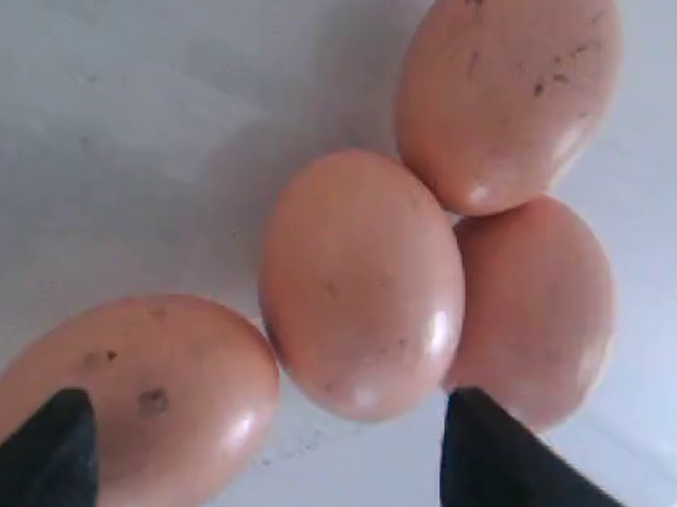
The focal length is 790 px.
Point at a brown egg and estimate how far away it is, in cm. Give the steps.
Position in the image: (514, 58)
Edges: (426, 14), (591, 137)
Size in pixels = √((591 - 426)² + (137 - 14)²) = 206 px
Real size ≈ 4.1 cm
Depth = focal length × real size / size in pixels = 790 × 4.1 / 206 = 15.7 cm
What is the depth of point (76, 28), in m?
0.16
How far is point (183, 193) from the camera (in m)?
0.18
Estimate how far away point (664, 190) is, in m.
0.24
